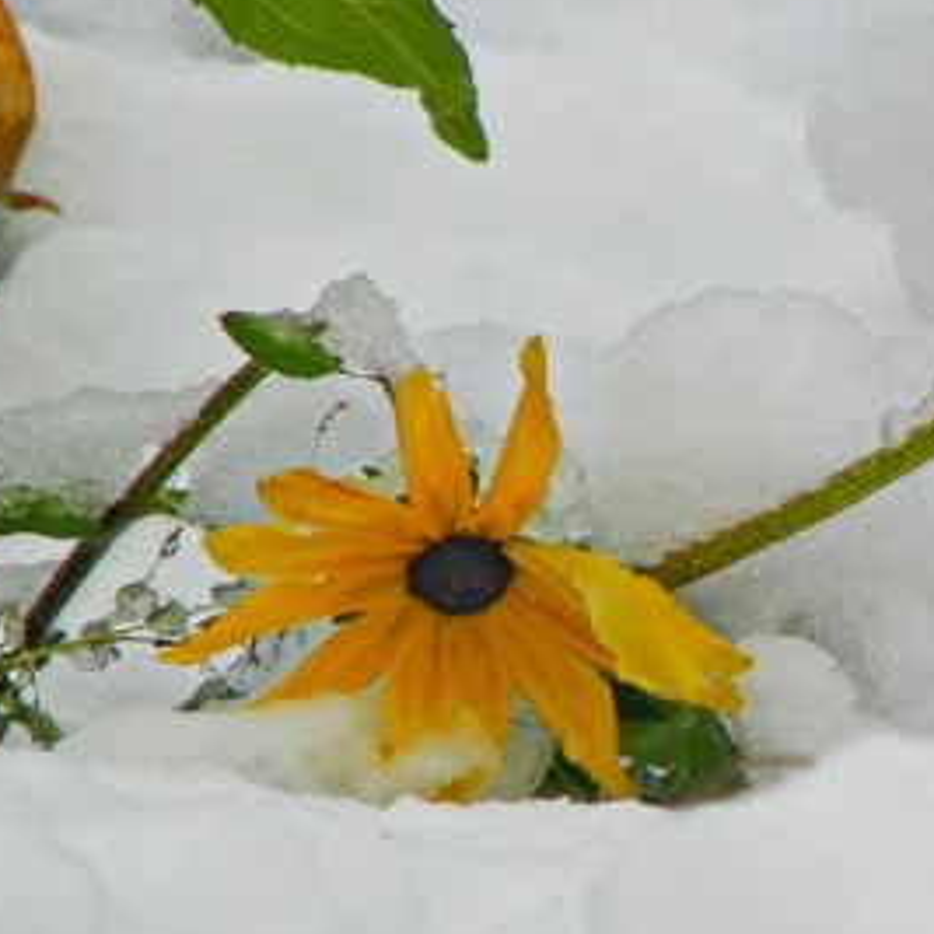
Check: the small twig at (103,543) nearer than 300mm to camera?
no
Can you tell me whether point (103,208) or the dark brown flower center is closer to the camera?
That's the dark brown flower center.
Does the camera see point (701,327) at a greater distance than point (470,229)?
no
what depth is the yellow flower at (460,592) at
The yellow flower at (460,592) sits about 495mm away.
